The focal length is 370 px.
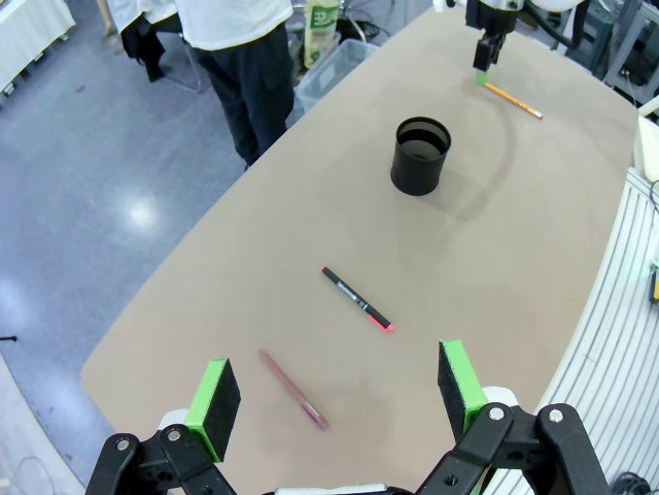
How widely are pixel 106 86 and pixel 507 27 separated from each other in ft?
8.703

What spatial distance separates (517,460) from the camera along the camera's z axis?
96 millimetres

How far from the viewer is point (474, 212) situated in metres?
0.578

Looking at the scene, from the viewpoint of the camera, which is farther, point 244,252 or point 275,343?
point 244,252

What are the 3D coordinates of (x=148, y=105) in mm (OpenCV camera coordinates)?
(-1149, -930, 2023)

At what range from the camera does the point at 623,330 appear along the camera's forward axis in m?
0.605

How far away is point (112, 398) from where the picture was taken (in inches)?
19.53

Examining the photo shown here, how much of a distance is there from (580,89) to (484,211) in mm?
473

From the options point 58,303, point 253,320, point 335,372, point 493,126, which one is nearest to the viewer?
point 335,372

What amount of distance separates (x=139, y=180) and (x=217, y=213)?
1.501m

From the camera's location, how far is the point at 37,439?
1.292 m

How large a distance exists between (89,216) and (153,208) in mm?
438

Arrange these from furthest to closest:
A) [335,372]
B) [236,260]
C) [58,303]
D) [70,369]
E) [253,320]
[58,303] → [70,369] → [236,260] → [253,320] → [335,372]

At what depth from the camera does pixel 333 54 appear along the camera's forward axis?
1.821 metres

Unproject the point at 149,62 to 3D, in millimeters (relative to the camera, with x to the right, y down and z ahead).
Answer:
(-1169, -1229, 1979)

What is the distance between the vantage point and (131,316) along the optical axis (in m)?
0.547

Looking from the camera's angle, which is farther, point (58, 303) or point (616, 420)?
point (58, 303)

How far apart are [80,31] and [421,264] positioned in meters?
3.964

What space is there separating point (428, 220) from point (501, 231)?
123 millimetres

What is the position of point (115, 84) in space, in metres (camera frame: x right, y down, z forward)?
(-1.535, -1.207, 2.151)

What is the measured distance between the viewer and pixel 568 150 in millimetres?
618

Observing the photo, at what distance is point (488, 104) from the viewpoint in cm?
66.5

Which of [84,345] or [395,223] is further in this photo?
[84,345]
